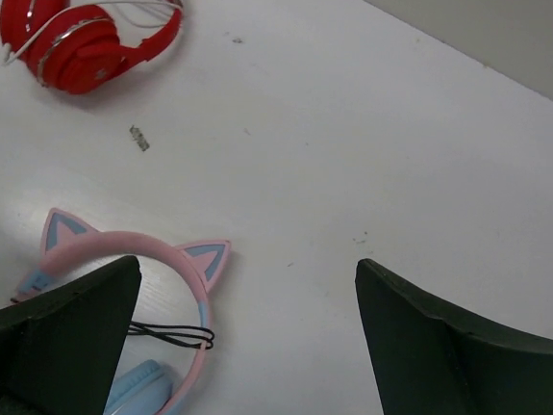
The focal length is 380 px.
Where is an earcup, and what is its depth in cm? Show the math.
Pixel: (86, 25)
Endpoints: (46, 84), (112, 18)
Size in the image = √((112 − 46)² + (84 − 18)²) = 93 px
Actual size ≈ 8.9 cm
Distance = focal length × actual size ÷ size in the image = 380 × 8.9 ÷ 93 = 36.4 cm
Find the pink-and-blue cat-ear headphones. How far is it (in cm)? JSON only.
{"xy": [141, 408], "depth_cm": 26.9}
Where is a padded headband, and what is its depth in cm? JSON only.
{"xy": [71, 244], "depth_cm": 33.6}
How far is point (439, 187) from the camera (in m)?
0.428
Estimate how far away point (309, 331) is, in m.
0.367
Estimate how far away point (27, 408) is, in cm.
7.9
